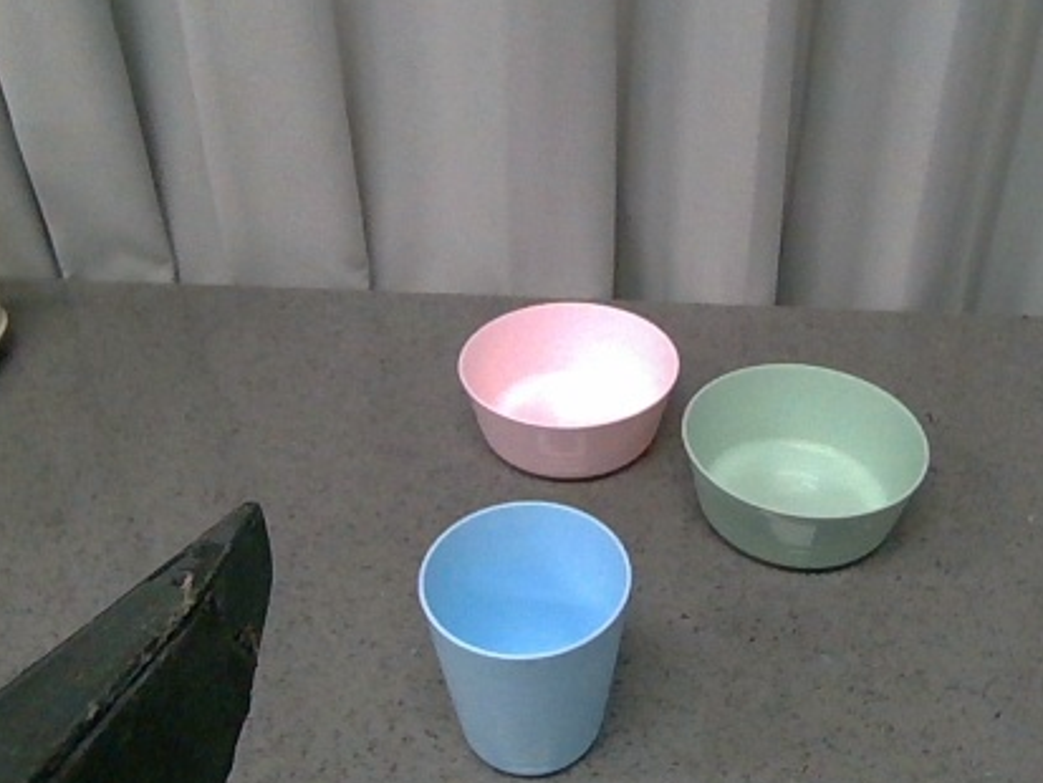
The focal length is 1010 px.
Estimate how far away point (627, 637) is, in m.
0.445
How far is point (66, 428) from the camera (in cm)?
57.9
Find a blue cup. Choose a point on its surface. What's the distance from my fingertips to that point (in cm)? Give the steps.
Where the fingertips would meet: at (658, 531), depth ≈ 10.0 cm
Blue cup: at (524, 582), depth ≈ 41.4 cm
Ahead = object depth - fingertip depth = 41.4 - 10.0 = 31.4 cm
Right of the fingertips ≈ -3.1 cm
Down from the fingertips ≈ 9.2 cm
Straight-line distance = sqrt(ahead^2 + right^2 + down^2) = sqrt(31.4^2 + (-3.1)^2 + 9.2^2) = 32.9 cm
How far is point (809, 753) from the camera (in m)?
0.396
